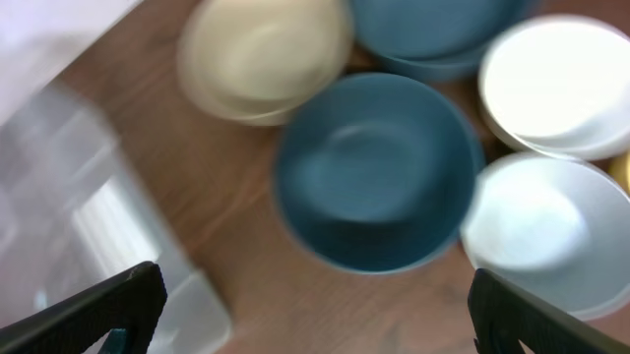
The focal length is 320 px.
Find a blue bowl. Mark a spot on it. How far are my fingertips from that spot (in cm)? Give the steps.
Where the fingertips would meet: at (311, 292), depth ≈ 9.5 cm
Blue bowl: at (379, 163), depth ≈ 32.0 cm
Forward = object depth - fingertip depth = 32.0 - 9.5 = 22.5 cm
Right of the fingertips ≈ 6.8 cm
Down from the fingertips ≈ -4.7 cm
Distance = √(forward² + right² + down²) = √(22.5² + 6.8² + (-4.7)²) = 24.0 cm
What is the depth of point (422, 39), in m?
0.34
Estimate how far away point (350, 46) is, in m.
0.36
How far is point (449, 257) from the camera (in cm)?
28.7
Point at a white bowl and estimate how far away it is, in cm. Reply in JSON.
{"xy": [545, 227], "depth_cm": 27.4}
